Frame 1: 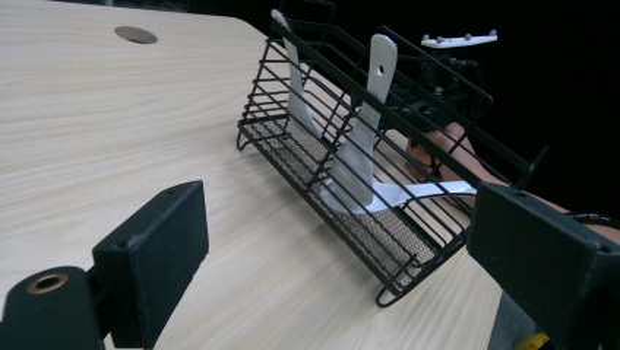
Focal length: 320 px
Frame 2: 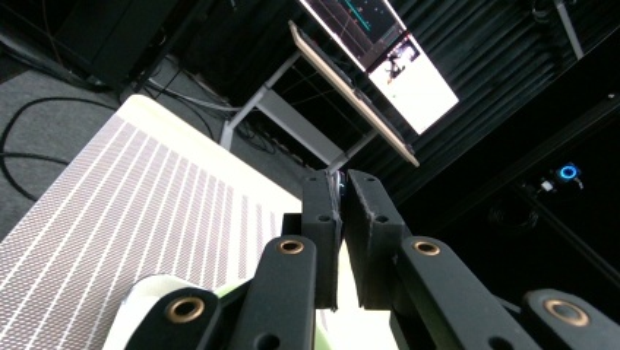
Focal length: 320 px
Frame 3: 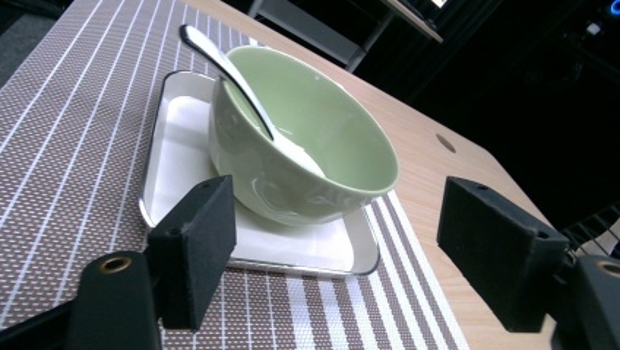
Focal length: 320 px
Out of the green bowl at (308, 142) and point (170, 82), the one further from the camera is the green bowl at (308, 142).
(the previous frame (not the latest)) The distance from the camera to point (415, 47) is 186.9 cm.
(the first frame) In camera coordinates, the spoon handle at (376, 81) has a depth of 18.8 cm.
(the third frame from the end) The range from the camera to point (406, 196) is 24.2 cm.
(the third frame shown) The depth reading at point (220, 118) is 15.5 cm.
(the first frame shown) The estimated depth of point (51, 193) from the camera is 20.8 cm.
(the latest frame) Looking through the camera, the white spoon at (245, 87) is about 15.8 cm away.
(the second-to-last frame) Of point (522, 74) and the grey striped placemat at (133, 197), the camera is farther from point (522, 74).
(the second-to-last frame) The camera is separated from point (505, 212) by 160.6 cm.
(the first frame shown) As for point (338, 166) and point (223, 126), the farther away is point (223, 126).
